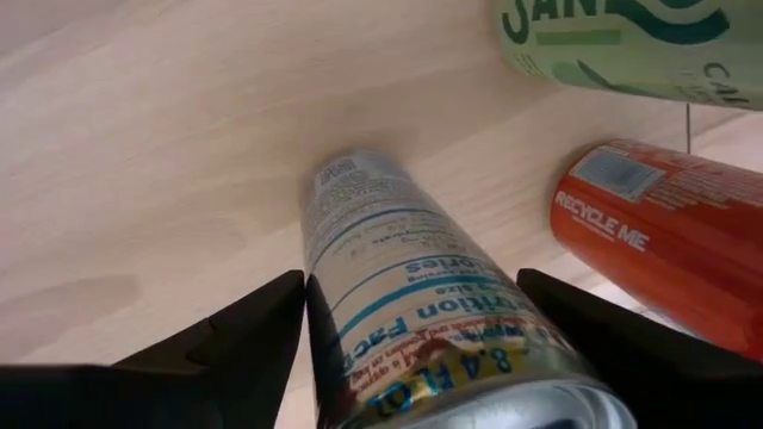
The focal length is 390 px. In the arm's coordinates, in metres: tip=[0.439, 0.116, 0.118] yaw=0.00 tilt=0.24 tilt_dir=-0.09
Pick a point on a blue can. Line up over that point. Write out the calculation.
Blue can: at (399, 280)
Spot straight below the gripper: (360, 194)
Gap right in the image: about -0.013 m (measured parallel to the ground, though from here the point appears right of the landing spot)
Gap up in the image: about 0.017 m (measured parallel to the ground, though from here the point appears below the landing spot)
Image right, in the arm's axes = (cos(yaw), sin(yaw)) = (cos(0.00), sin(0.00)) = (1.000, 0.000)
Image up, in the arm's axes = (-sin(yaw), cos(yaw)) = (0.000, 1.000)
Move = gap right * image right + gap up * image up = -0.013 * (1.000, 0.000) + 0.017 * (0.000, 1.000) = (-0.013, 0.017) m
Target = tip + move = (0.439, 0.116) + (-0.013, 0.017) = (0.426, 0.133) m
Length of the move = sqrt((-0.013)^2 + 0.017^2) = 0.021 m
Lined up before moving (within 0.02 m)? 0.021 >= 0.02, so no
